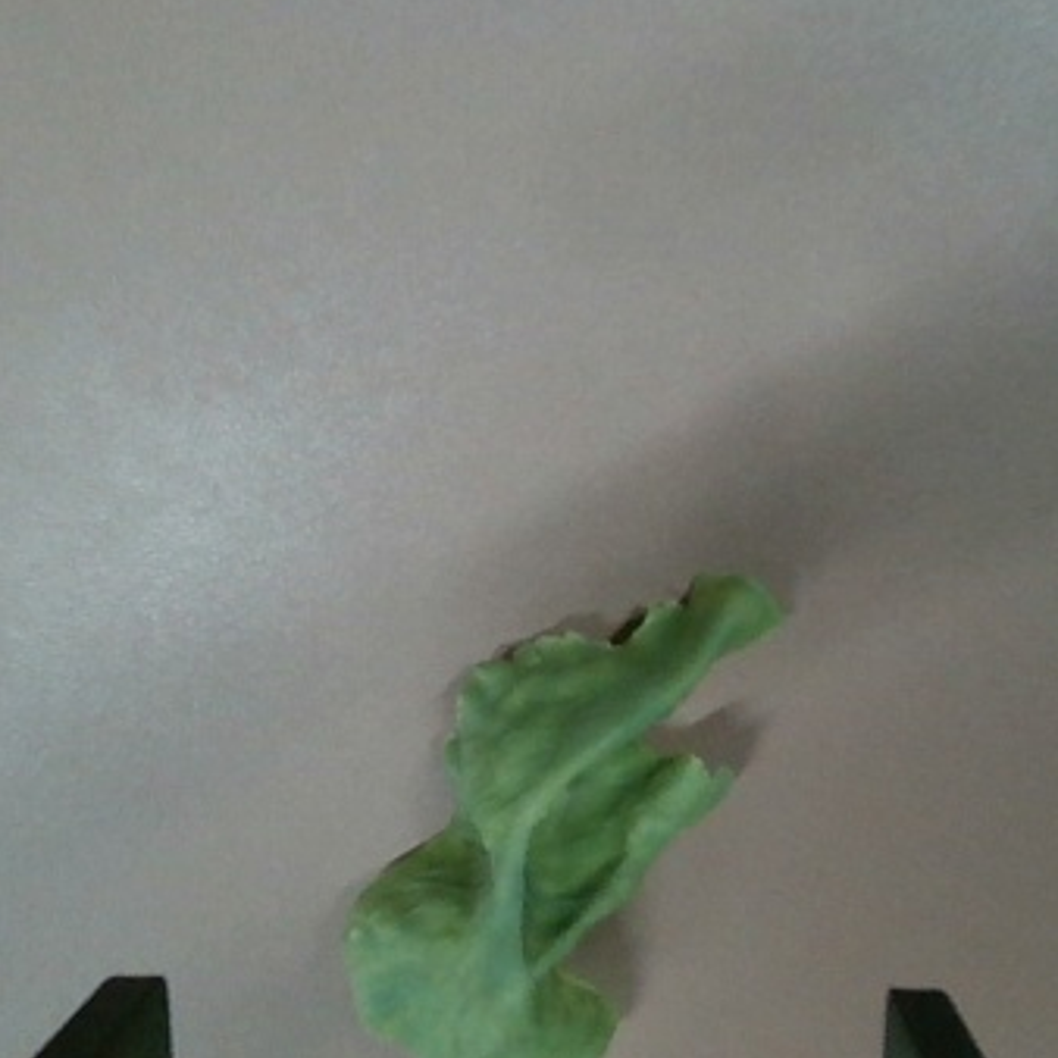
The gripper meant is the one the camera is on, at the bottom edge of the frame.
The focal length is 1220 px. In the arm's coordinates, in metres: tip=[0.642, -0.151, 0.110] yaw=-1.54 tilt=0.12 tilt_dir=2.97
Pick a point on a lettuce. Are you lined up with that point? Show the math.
Lettuce: pixel (549, 859)
Where the gripper would land: (562, 817)
Gap right in the picture ≈ -0.002 m
Gap up in the picture ≈ -0.008 m
Picture right, in the arm's axes = (cos(yaw), sin(yaw)) = (cos(-1.54), sin(-1.54)) = (0.031, -1.000)
Picture up, in the arm's axes = (-sin(yaw), cos(yaw)) = (1.000, 0.031)
Move = gap right × picture right + gap up × picture up = -0.002 × (0.031, -1.000) + (-0.008) × (1.000, 0.031) = (-0.008, 0.002) m
New position = tip + move = (0.642, -0.151) + (-0.008, 0.002) = (0.634, -0.149) m
Distance to move = √((-0.008)² + 0.002²) = 0.008 m
Lined up (within 0.02 m)? 0.008 < 0.02, so yes
